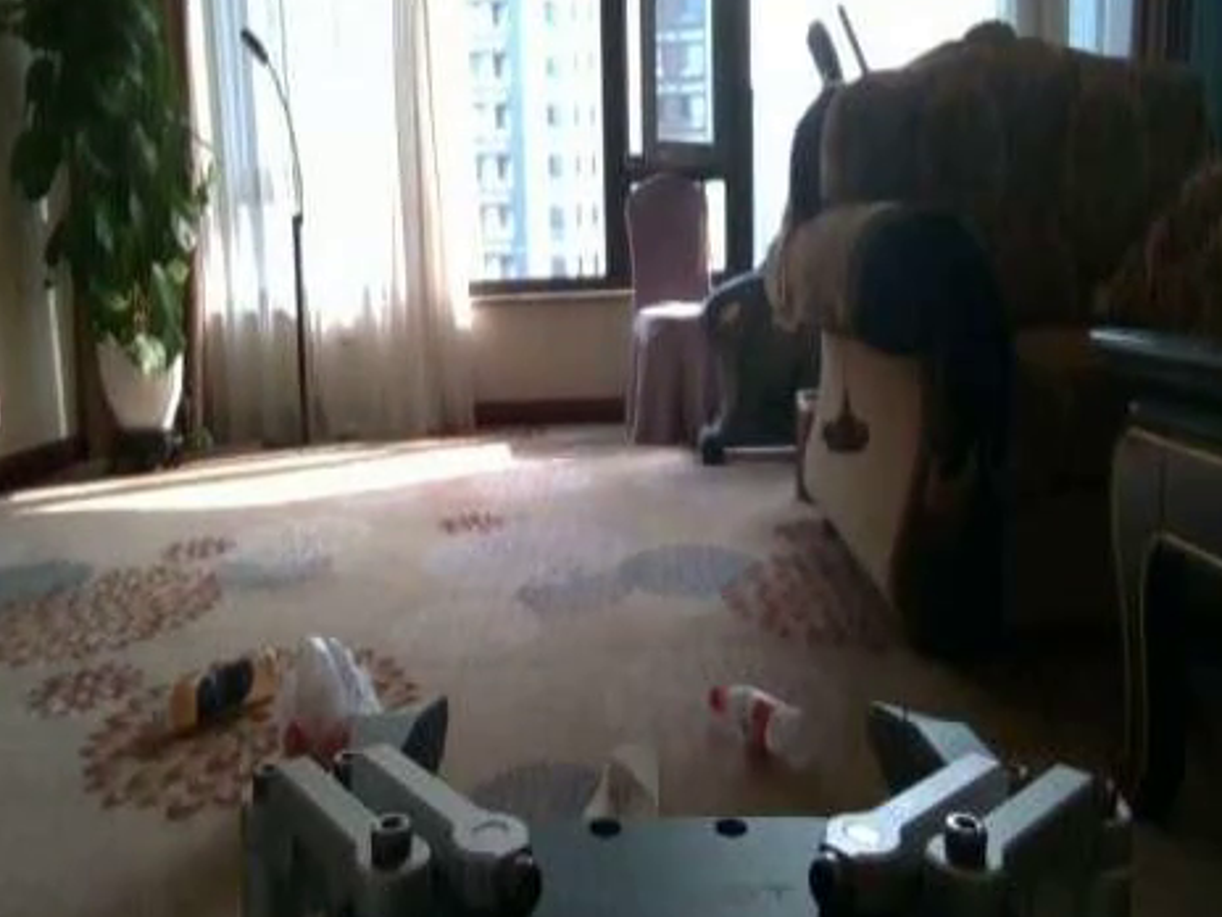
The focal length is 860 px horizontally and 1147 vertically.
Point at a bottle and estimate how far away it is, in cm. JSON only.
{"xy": [772, 728], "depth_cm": 131.8}
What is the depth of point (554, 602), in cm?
198.6
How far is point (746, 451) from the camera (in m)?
3.349
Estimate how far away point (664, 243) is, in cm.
401.3
